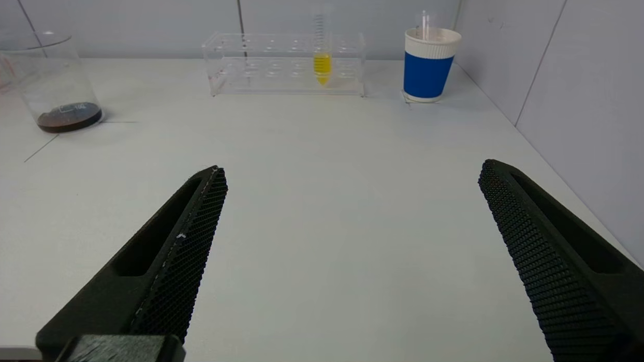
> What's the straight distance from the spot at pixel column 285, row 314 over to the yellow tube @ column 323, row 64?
Somewhere around 38.2 centimeters.
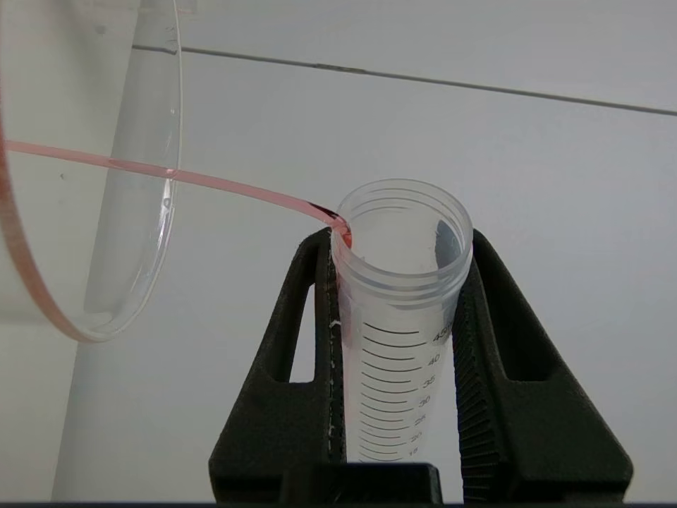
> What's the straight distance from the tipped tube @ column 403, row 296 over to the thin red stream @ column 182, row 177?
Somewhere around 27.8 centimeters.
